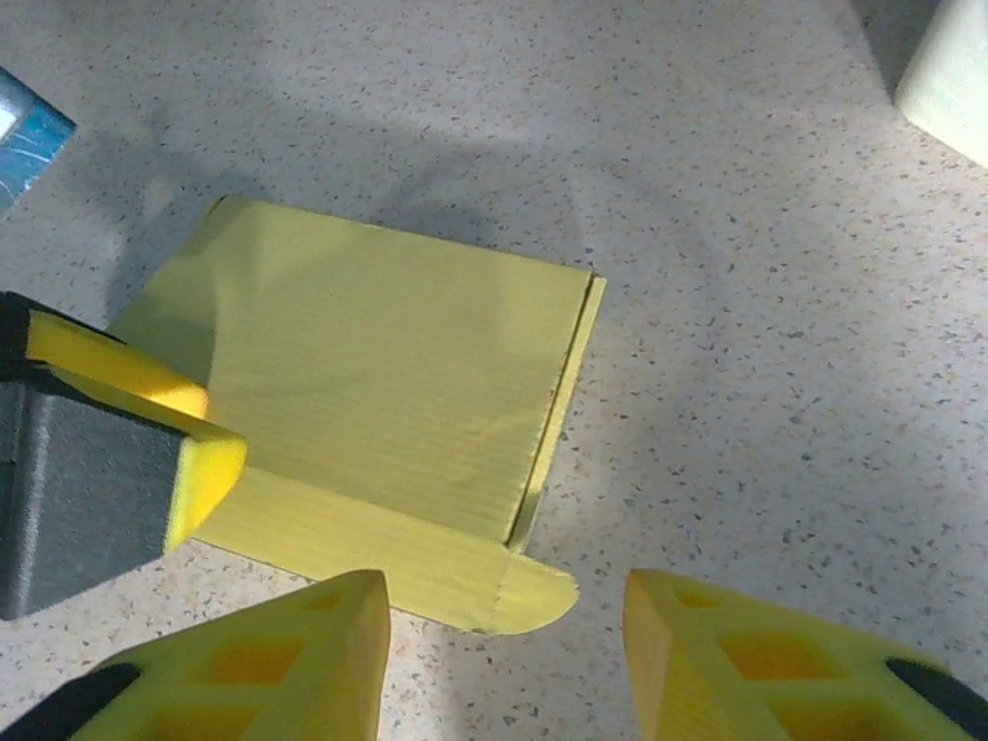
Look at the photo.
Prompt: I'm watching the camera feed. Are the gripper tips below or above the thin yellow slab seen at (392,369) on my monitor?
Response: Below.

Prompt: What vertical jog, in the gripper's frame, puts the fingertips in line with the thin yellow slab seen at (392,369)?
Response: 3.2 cm down.

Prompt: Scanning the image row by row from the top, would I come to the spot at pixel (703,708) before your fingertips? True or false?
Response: False.

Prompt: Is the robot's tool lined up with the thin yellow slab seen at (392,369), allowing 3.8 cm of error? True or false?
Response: False.

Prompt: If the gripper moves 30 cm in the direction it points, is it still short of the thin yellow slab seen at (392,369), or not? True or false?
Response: False.

